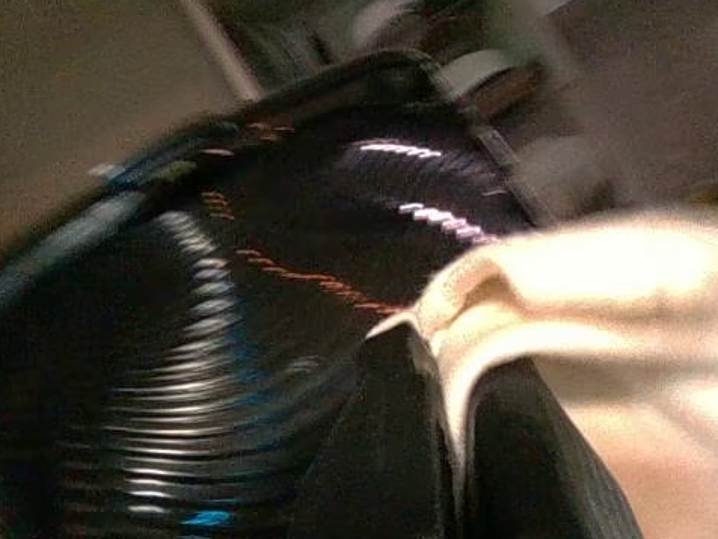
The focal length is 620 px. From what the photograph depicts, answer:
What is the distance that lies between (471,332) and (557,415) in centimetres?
1.5

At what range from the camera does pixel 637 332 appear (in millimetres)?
76

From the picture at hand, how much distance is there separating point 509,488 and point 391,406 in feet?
0.057

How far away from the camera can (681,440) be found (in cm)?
8.5

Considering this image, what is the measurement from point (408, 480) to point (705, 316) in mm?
46

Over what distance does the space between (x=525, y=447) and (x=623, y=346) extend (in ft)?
0.079

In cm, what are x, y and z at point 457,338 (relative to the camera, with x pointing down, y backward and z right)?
(0.9, -7.8, 1.3)

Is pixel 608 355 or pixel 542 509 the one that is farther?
pixel 608 355

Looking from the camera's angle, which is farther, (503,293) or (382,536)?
(503,293)

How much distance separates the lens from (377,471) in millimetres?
66

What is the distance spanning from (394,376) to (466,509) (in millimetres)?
17

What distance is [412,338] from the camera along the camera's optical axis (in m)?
0.077

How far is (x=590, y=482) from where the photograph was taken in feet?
0.198

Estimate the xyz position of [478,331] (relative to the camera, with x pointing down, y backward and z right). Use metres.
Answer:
(0.008, -0.078, 0.015)

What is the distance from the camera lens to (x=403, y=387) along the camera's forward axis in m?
0.071

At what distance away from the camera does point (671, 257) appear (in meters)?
0.077

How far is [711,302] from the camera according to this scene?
0.255 ft

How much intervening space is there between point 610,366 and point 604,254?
0.048 feet

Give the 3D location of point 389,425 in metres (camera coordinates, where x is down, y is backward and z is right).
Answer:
(0.018, -0.070, 0.004)

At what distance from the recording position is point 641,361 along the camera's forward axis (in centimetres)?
7.9
